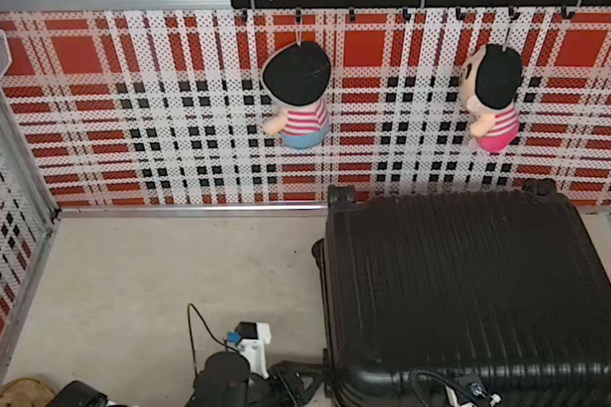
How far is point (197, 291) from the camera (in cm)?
112.2
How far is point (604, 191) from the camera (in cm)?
125.0
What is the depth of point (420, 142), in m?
1.187
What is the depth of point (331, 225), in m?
0.930
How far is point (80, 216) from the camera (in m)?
1.280
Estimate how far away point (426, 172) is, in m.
1.250
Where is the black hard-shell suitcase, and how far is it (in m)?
(467, 284), 0.863 m
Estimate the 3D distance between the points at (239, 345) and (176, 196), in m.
0.518
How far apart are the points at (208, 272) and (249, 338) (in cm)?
32.5
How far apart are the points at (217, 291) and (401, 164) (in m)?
0.449
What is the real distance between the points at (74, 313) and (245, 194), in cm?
41.9
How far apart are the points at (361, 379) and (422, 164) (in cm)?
59.8
